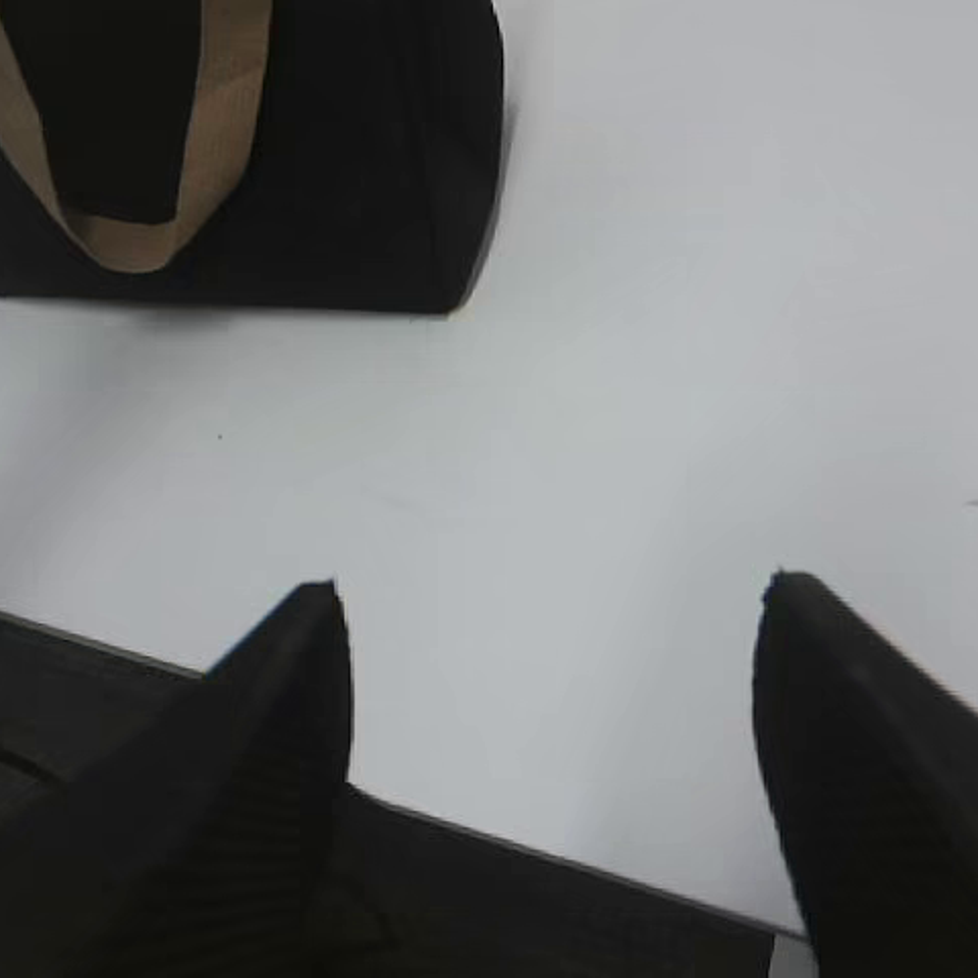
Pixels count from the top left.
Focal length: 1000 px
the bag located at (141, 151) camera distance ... 16 inches.
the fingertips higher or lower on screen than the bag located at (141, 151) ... Lower.
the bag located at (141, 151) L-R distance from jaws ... 6 inches left.
